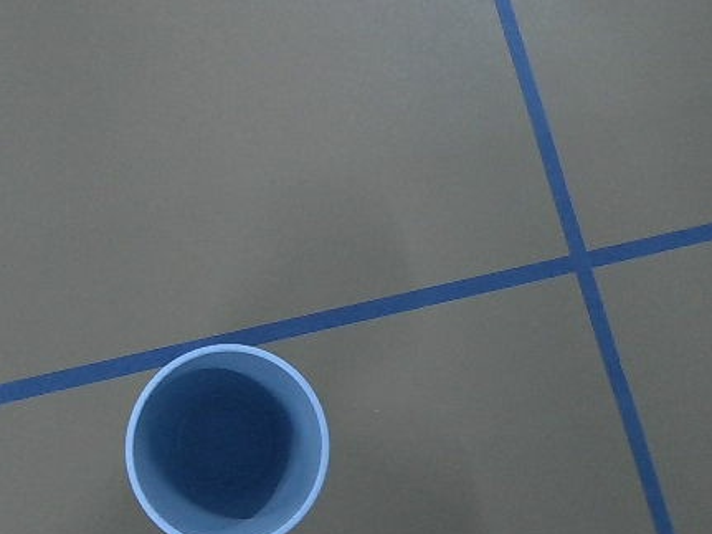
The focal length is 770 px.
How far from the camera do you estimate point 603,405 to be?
0.437 metres

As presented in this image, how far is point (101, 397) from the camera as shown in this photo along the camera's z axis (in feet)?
1.277

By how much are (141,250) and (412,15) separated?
0.695 ft

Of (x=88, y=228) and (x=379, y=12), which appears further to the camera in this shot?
(x=379, y=12)

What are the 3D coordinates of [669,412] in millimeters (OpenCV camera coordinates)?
(176, 82, 443)

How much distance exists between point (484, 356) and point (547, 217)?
0.297 feet

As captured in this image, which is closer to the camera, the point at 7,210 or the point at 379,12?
the point at 7,210

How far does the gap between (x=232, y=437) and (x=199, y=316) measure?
0.217ft

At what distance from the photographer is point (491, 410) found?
42.5cm

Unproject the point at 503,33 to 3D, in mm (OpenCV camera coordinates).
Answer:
(88, -140, 472)

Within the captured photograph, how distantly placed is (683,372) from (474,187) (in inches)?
6.23

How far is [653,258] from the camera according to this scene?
46.0 cm

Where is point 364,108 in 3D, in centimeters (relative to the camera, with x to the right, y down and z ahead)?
(0.5, -9.1, 44.6)

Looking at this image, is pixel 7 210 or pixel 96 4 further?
pixel 96 4

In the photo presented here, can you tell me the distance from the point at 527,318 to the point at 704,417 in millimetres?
115

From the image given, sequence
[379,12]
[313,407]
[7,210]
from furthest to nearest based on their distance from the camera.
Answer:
[379,12] → [7,210] → [313,407]

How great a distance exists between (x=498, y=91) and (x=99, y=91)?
230 millimetres

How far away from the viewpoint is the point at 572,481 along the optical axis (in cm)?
42.5

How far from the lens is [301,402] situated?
324 millimetres

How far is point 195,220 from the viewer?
0.416 m

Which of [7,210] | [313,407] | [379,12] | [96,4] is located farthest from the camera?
[379,12]

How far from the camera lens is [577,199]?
0.459 m

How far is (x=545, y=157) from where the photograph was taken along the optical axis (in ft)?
1.512
